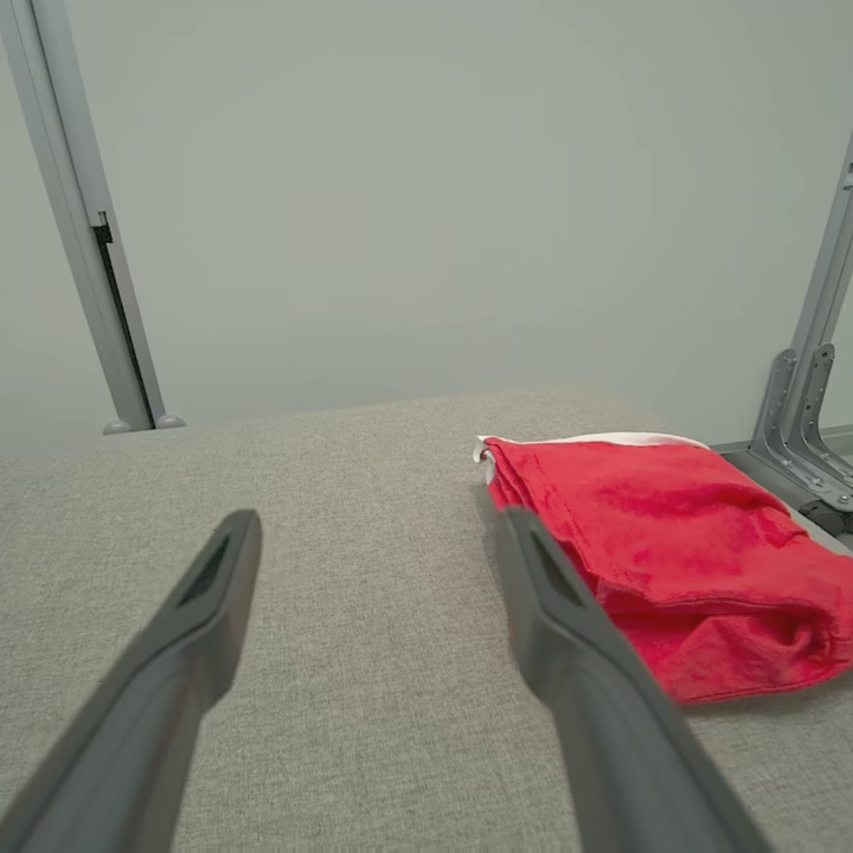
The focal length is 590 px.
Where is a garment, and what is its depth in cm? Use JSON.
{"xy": [750, 611], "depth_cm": 22.1}
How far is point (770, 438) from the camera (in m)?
1.022
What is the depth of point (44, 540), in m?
0.334
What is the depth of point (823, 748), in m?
0.212
